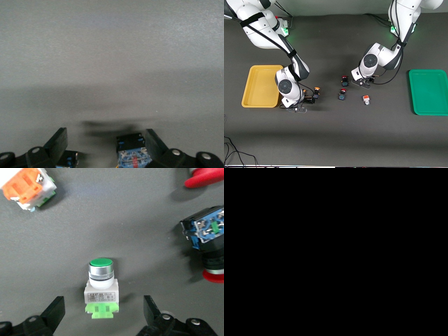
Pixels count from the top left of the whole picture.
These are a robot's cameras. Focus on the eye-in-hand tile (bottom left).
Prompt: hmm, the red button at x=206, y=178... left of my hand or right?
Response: right

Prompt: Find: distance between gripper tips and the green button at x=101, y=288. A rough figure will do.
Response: 3cm

